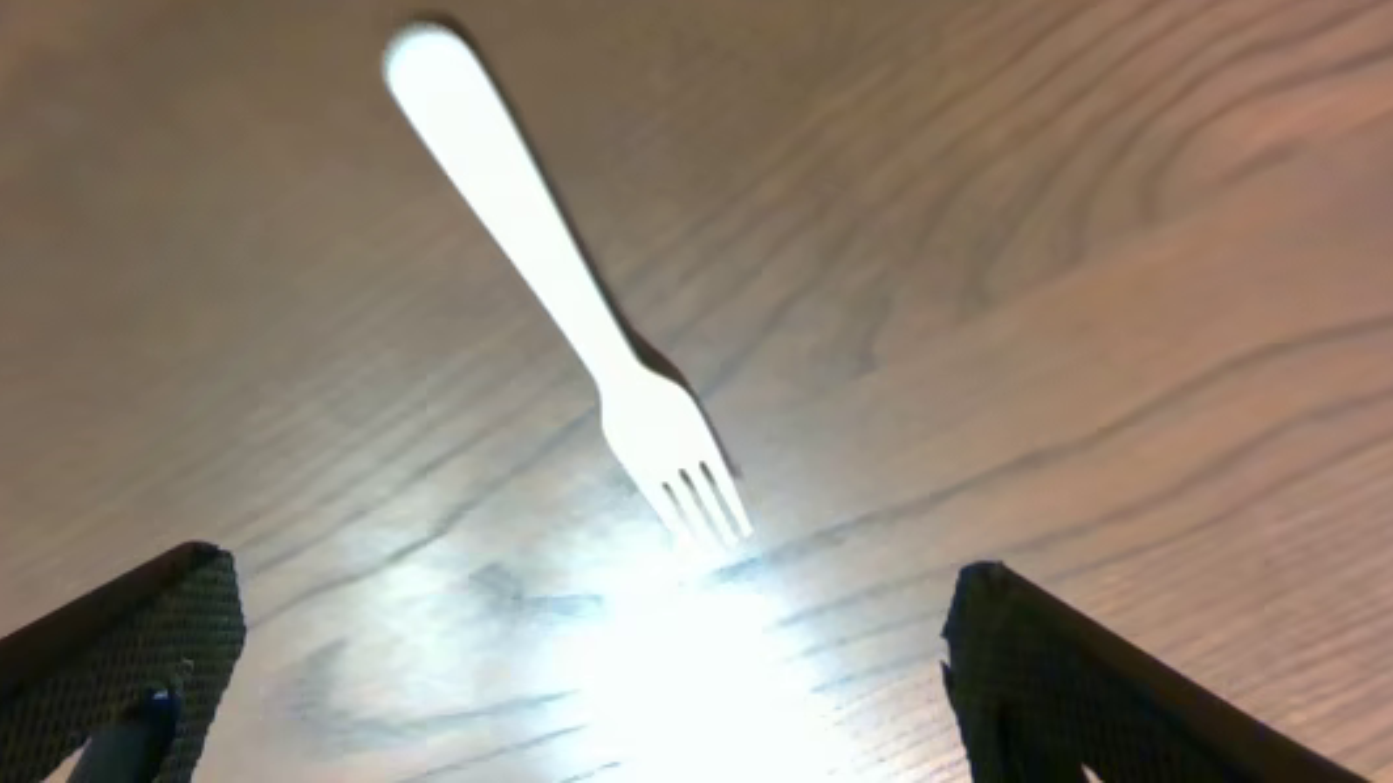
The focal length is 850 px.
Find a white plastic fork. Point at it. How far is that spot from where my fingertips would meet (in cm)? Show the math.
Where the fingertips would meet: at (585, 620), depth ≈ 9.5 cm
White plastic fork: at (661, 438), depth ≈ 23.4 cm
Forward = object depth - fingertip depth = 23.4 - 9.5 = 13.9 cm
Right of the fingertips ≈ 2.1 cm
Down from the fingertips ≈ 0.1 cm
Distance = √(forward² + right² + down²) = √(13.9² + 2.1² + 0.1²) = 14.1 cm
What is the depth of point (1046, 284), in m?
0.227
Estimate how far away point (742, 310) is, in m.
0.228
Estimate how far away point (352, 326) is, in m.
0.228
